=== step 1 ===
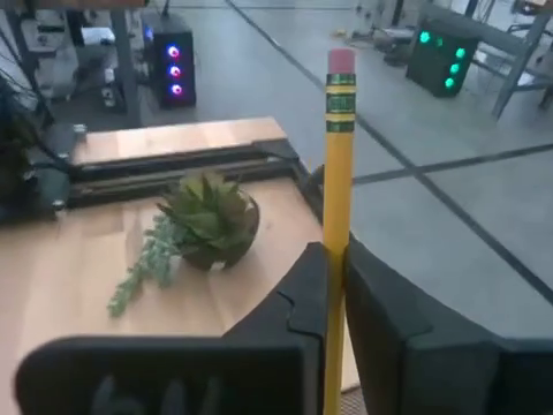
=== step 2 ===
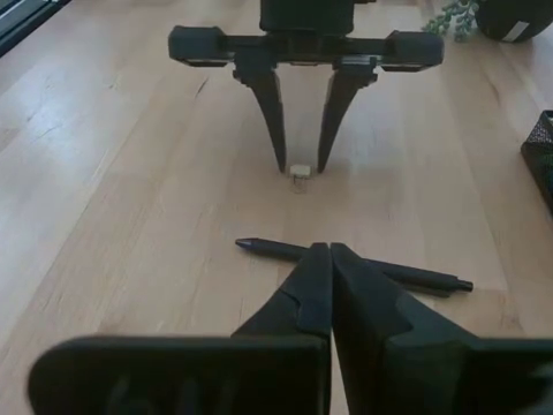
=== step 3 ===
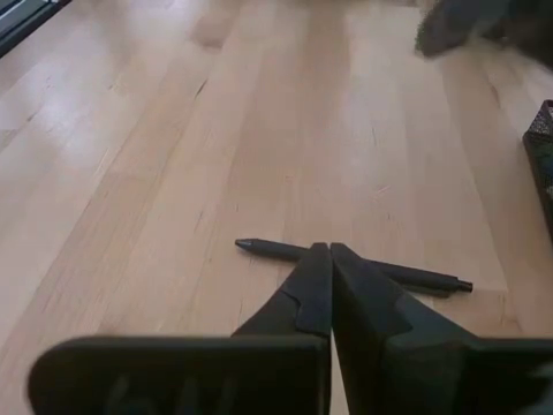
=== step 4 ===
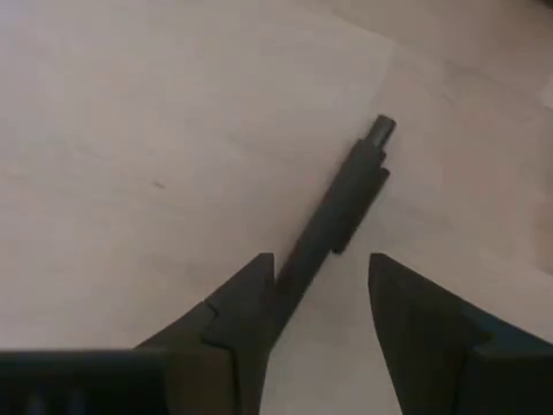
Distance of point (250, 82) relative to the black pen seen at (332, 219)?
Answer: 0.05 m
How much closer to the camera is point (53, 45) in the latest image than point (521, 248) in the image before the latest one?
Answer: 0.12 m
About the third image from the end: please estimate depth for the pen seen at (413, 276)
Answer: 0.22 m
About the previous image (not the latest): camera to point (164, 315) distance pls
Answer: 0.21 m
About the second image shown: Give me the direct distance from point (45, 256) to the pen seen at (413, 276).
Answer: 0.22 m
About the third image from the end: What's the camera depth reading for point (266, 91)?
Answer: 0.26 m
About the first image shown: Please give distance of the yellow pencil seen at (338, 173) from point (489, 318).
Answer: 1.57 m
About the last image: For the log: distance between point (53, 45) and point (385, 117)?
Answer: 0.10 m
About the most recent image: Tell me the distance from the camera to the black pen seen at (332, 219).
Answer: 0.11 m
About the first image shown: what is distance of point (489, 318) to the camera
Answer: 1.38 m
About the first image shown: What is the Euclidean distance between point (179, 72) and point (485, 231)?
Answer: 1.98 m
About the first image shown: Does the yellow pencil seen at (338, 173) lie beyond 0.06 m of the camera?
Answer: yes
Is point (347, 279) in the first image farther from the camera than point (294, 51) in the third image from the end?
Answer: no
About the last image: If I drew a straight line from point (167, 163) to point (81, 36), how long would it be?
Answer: 0.05 m
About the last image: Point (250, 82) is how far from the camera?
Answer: 0.11 m
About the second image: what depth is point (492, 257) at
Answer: 0.23 m
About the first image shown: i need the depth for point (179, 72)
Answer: 2.38 m
